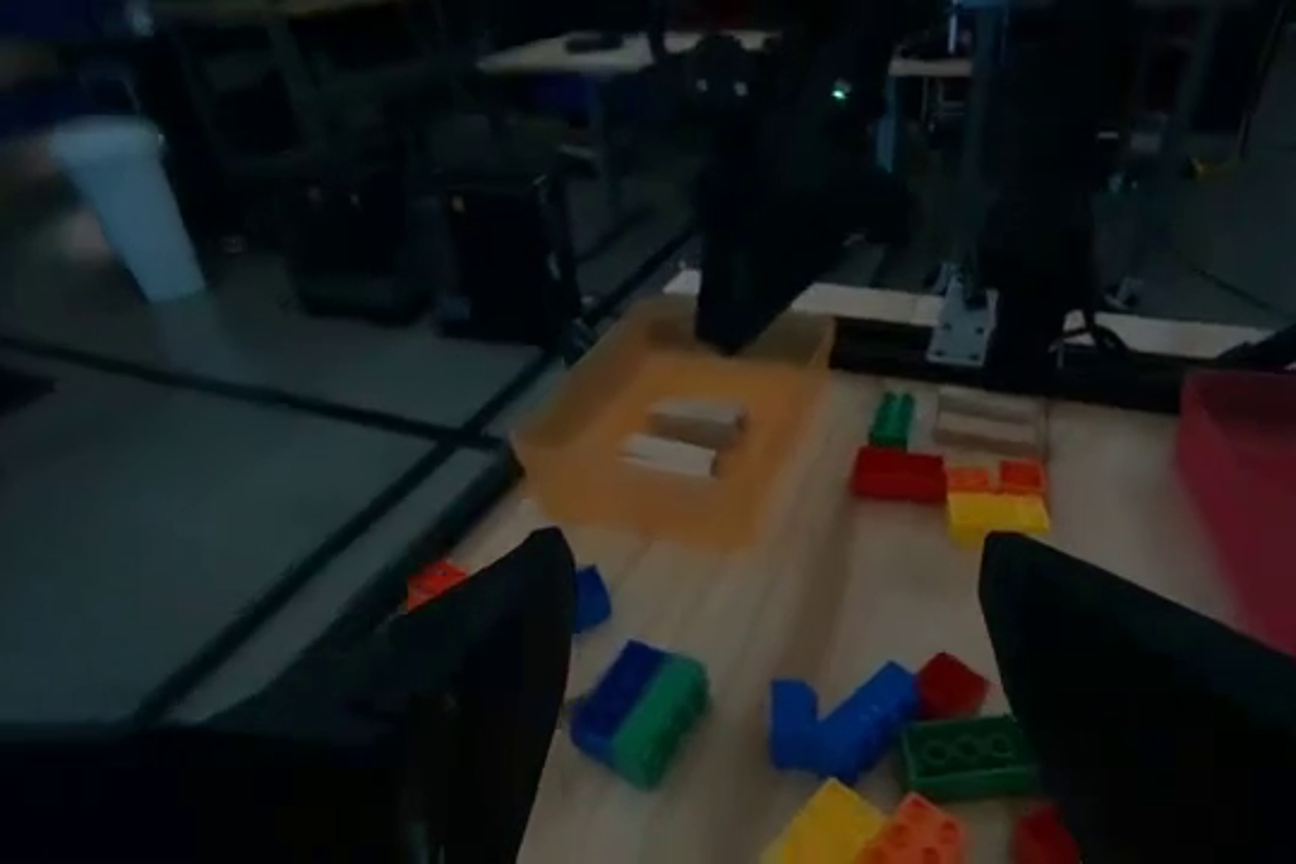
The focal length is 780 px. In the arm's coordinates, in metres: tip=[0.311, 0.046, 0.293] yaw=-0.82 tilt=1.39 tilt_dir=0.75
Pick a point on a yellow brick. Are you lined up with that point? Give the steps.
Yellow brick: at (819, 826)
Going straight down, the gripper lands: below the picture
Offset right in the picture ~ 0.025 m
Offset up in the picture ~ 0.134 m
Picture right, in the arm's axes = (cos(yaw), sin(yaw)) = (cos(-0.82), sin(-0.82)) = (0.682, -0.731)
Picture up, in the arm's axes = (-sin(yaw), cos(yaw)) = (0.731, 0.682)
Move = offset right * picture right + offset up * picture up = 0.025 * (0.682, -0.731) + 0.134 * (0.731, 0.682) = (0.115, 0.073) m
Goal = tip + move = (0.311, 0.046) + (0.115, 0.073) = (0.426, 0.119) m
Length of the move = sqrt(0.115**2 + 0.073**2) = 0.136 m
Lined up (within 0.02 m)? 0.136 >= 0.02, so no
